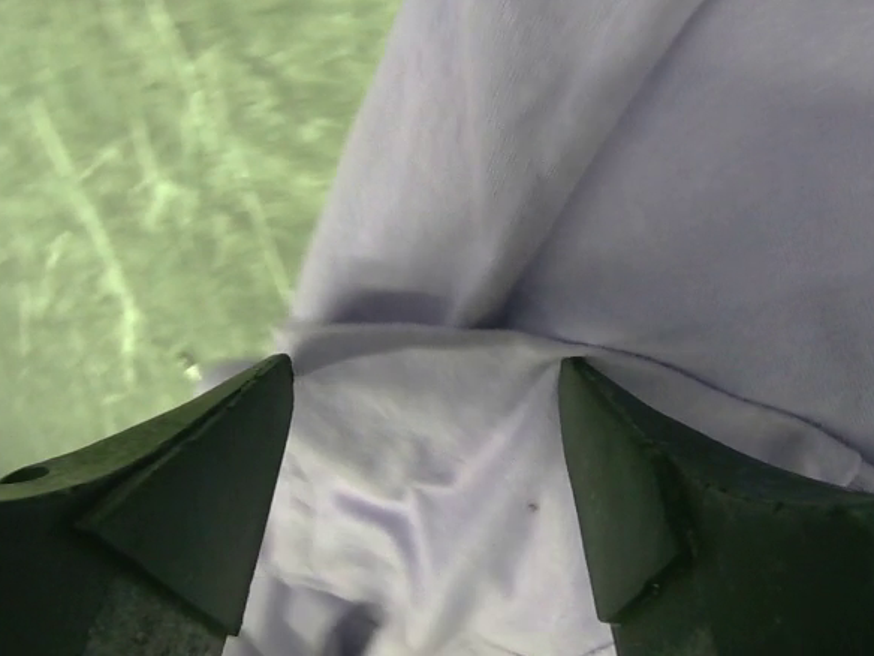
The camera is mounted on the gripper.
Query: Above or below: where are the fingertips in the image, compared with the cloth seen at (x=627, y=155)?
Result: Below.
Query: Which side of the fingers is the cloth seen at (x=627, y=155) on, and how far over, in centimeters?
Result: Right 4 centimetres.
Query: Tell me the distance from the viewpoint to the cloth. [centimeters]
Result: 11 centimetres.
